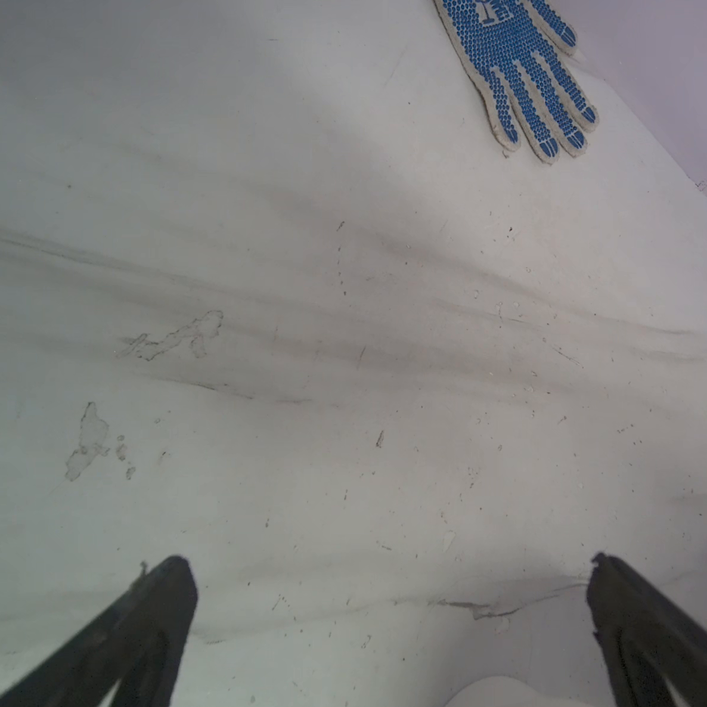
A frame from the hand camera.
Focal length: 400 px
How far ahead of the fingertips, along the gripper's axis, is the blue-dotted white knit glove? Report lengths in centimetres. Digits only.
Answer: 32.6
In the wrist image, what vertical offset does the blue-dotted white knit glove have from the end effector's pointing axis? Report lengths in centimetres. Digits only. Use signs: + is up.
Answer: 13.5
What lateral correction lines the TCP up with the blue-dotted white knit glove? Report lengths in centimetres. Digits only. Use signs: + is right.
Answer: 9.3
